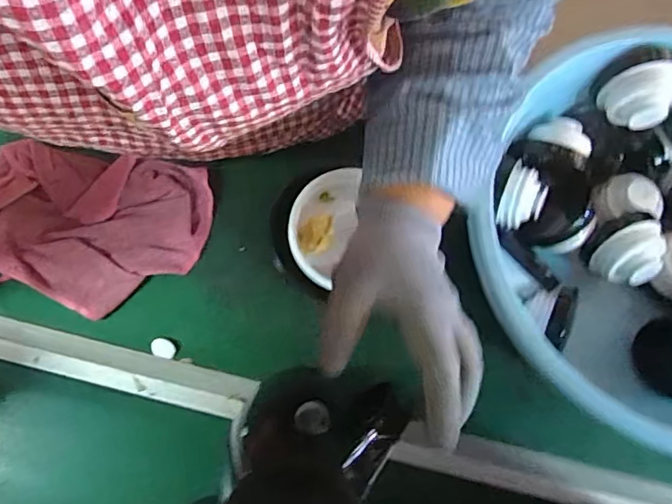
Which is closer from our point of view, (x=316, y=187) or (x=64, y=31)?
(x=64, y=31)

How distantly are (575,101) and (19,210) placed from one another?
1.941ft

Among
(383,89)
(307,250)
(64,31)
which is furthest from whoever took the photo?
(307,250)

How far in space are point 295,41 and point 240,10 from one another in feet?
0.12

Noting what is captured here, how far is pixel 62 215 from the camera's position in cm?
53.3

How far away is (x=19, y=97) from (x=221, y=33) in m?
0.12

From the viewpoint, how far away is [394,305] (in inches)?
12.57

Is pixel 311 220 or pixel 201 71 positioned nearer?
pixel 201 71

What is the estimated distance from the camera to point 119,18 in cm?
20.7

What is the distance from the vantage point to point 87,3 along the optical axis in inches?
7.51

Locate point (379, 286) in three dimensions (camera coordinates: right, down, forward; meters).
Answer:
(0.027, 0.022, 0.324)

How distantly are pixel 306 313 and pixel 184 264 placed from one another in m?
0.14

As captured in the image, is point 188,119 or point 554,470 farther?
point 554,470

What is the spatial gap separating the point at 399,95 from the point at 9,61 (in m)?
0.23

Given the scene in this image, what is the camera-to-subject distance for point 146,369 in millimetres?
509

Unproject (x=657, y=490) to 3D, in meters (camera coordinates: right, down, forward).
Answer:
(0.324, 0.241, 0.534)

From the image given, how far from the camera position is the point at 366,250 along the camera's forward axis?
33.9 cm

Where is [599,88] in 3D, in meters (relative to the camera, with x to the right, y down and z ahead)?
(0.259, -0.161, 0.518)

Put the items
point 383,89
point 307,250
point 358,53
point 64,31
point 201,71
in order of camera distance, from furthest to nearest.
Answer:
1. point 307,250
2. point 383,89
3. point 358,53
4. point 201,71
5. point 64,31

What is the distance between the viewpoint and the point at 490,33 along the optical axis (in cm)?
33.8

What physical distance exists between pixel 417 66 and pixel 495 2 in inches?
2.37

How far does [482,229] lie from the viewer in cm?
42.3

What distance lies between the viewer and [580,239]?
1.737 ft
